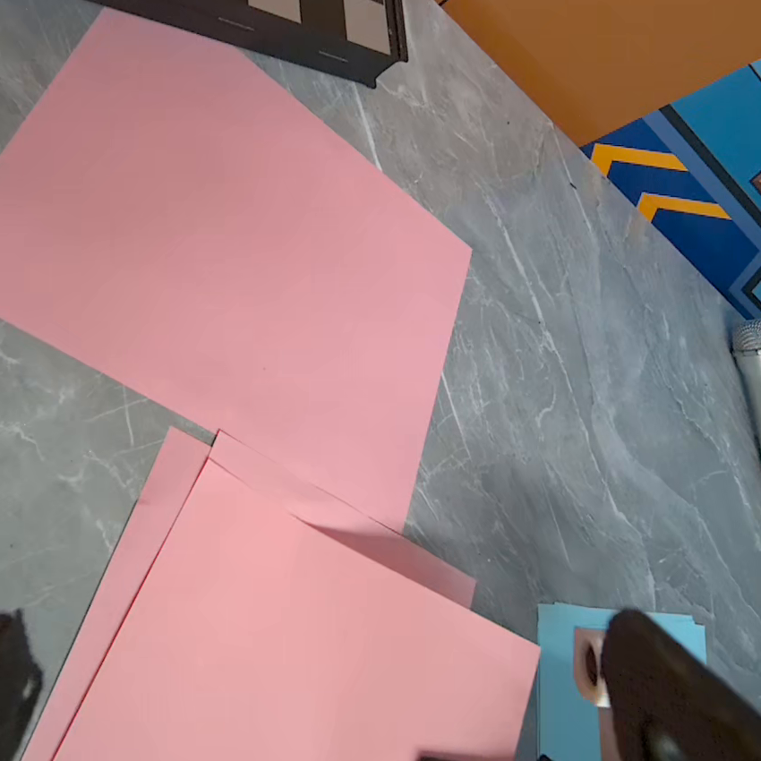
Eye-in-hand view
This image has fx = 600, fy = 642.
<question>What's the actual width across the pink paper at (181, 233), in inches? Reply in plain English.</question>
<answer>Edge to edge, the pink paper at (181, 233) spans 8.0 in.</answer>
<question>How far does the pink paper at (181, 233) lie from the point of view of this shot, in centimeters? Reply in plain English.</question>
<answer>The range from the camera to the pink paper at (181, 233) is 33.7 cm.</answer>
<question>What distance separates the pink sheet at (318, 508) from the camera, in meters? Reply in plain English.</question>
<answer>Along the camera's viewing axis, the pink sheet at (318, 508) is 0.349 m out.</answer>
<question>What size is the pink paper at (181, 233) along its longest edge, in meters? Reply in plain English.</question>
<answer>The longest visible dimension of the pink paper at (181, 233) is 0.293 m.</answer>
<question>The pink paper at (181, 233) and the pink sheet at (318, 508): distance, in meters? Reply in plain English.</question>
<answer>Between the pink paper at (181, 233) and the pink sheet at (318, 508), the distance is 0.167 m.</answer>
